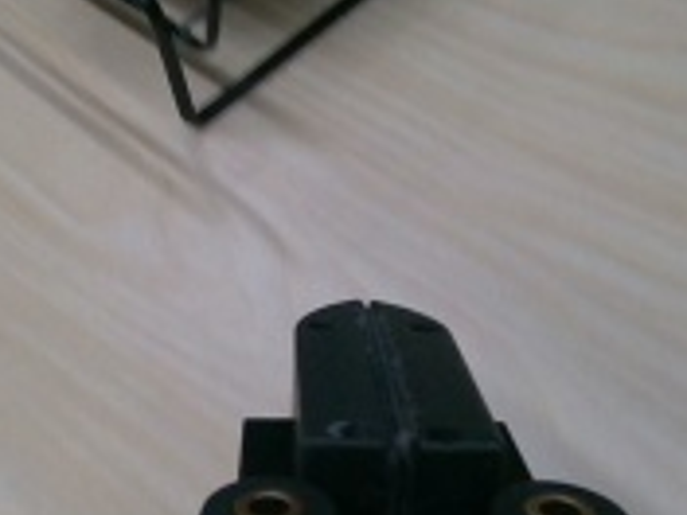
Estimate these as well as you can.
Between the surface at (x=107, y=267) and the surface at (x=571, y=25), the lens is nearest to the surface at (x=107, y=267).
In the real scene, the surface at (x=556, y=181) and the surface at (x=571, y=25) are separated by 5.6cm, point to point.
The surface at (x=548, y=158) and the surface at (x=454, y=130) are 2.5cm apart.
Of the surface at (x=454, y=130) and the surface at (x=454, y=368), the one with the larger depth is the surface at (x=454, y=130).
